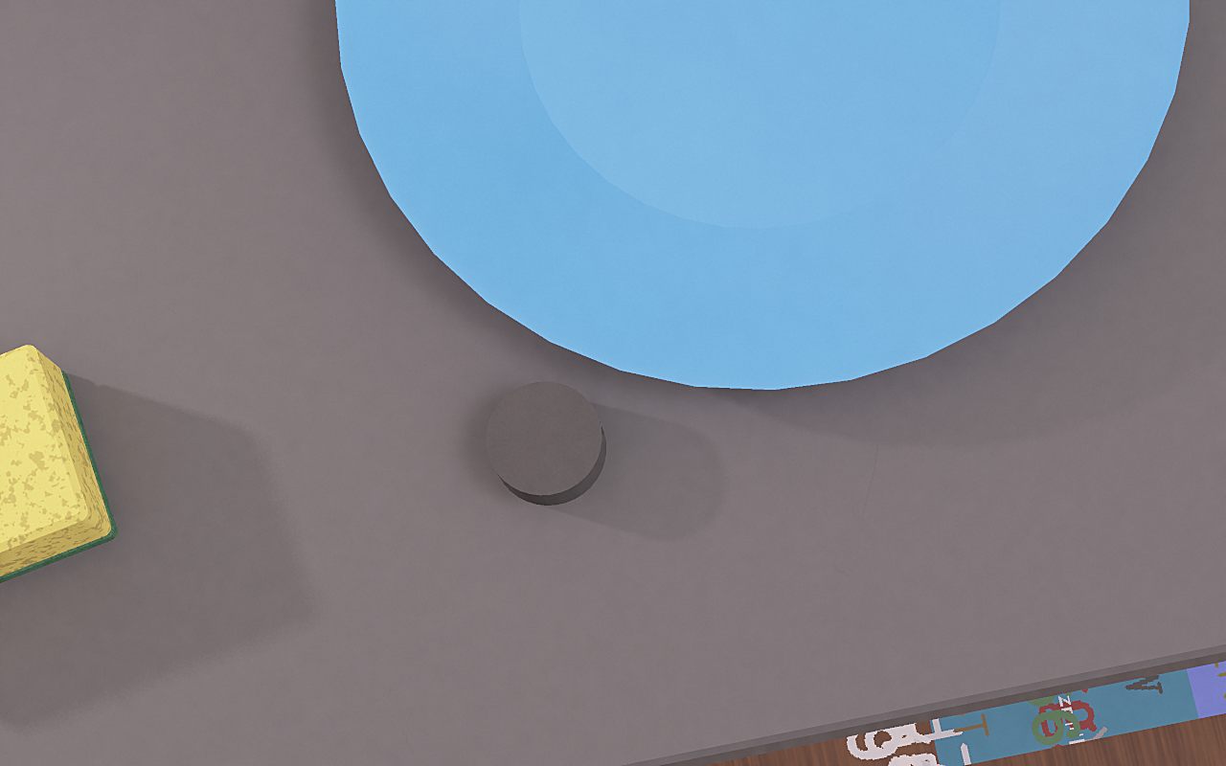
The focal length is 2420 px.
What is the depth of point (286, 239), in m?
0.753
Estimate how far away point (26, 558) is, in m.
0.718
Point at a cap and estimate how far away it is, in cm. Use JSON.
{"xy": [546, 443], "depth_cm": 71.3}
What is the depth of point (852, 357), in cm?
70.7
